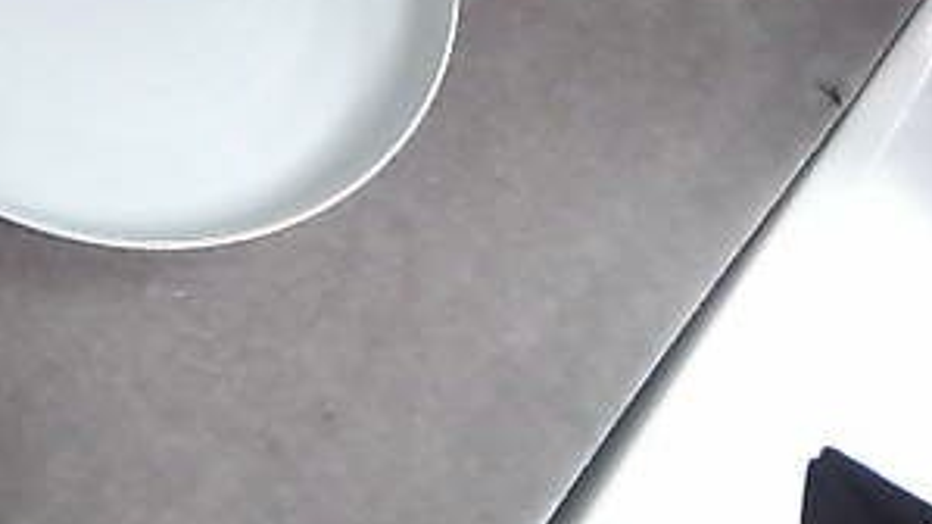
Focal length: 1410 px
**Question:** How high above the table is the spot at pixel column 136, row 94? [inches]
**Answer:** about 0.0 inches

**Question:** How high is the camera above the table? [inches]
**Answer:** about 13.0 inches

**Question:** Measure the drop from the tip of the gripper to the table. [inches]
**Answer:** about 8.5 inches

